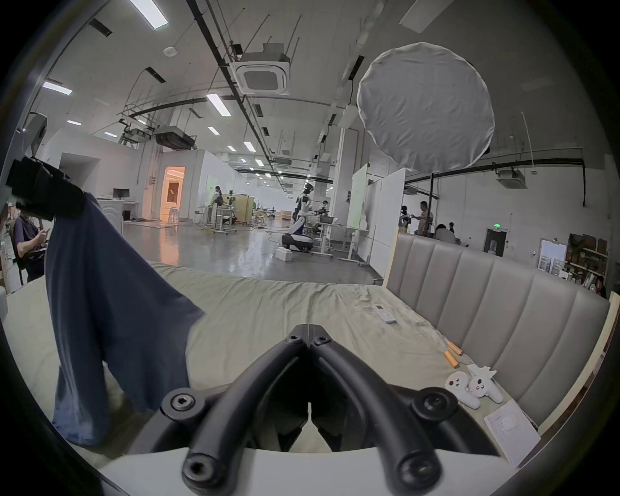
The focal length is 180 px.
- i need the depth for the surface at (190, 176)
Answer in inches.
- 228.3 in, roughly.
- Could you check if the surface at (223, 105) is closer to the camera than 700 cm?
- Yes
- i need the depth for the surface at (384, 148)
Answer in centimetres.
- Looks like 103.5 cm.
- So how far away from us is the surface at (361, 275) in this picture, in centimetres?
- Somewhere near 299.2 cm.
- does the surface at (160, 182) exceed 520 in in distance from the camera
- No
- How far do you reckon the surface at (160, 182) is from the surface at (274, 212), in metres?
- 5.104 m or so.
